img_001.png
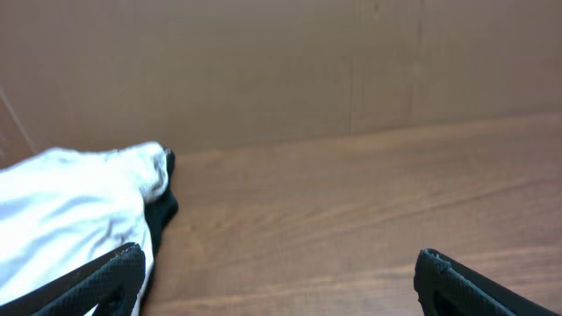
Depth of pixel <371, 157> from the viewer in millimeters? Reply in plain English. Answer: 547 millimeters, roughly.
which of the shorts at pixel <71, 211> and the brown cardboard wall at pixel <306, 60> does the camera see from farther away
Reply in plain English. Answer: It's the brown cardboard wall.
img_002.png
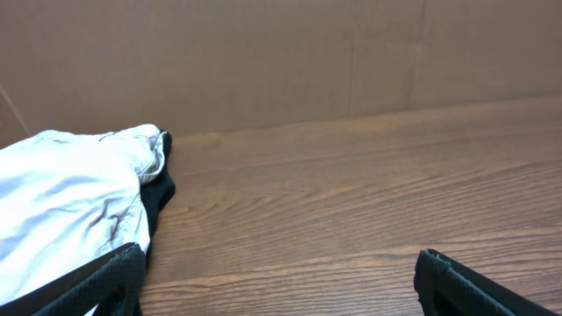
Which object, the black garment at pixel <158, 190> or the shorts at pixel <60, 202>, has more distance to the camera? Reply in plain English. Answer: The black garment sits farther back.
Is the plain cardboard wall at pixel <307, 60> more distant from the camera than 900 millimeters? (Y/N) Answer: N
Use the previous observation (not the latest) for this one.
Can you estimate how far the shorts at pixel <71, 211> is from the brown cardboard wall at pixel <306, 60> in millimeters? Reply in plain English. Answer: About 457 millimeters.
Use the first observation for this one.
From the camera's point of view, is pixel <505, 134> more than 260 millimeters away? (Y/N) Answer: Y
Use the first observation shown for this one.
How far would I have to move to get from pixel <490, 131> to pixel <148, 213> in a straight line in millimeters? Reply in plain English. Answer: I get 682 millimeters.
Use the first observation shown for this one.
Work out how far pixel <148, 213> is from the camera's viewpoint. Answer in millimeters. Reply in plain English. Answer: Somewhere near 373 millimeters.
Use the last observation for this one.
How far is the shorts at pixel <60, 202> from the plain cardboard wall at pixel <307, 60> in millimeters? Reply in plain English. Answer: Roughly 462 millimeters.
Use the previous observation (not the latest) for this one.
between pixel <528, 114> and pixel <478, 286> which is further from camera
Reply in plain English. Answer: Pixel <528, 114> is deeper.
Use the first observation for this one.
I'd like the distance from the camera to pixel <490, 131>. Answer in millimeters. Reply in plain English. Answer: That's 611 millimeters.
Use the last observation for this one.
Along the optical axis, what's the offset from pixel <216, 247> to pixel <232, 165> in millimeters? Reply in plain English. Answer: Roughly 161 millimeters farther from the camera.
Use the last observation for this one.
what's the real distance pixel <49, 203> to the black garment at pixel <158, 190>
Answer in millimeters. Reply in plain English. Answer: Roughly 126 millimeters.
